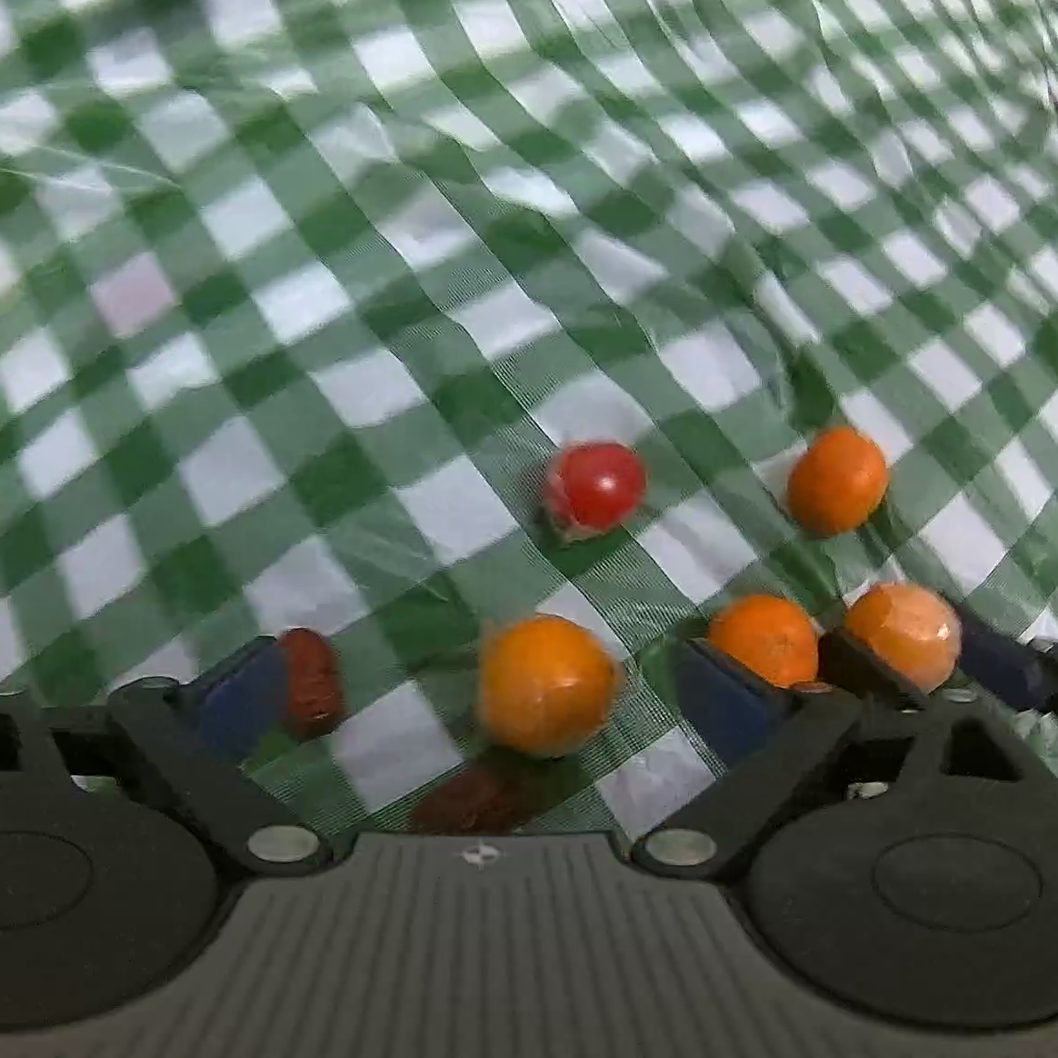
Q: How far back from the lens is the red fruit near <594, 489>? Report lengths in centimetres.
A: About 20.8 cm
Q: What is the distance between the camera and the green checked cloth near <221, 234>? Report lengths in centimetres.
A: About 27.8 cm
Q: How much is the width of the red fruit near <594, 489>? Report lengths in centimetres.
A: About 3.2 cm
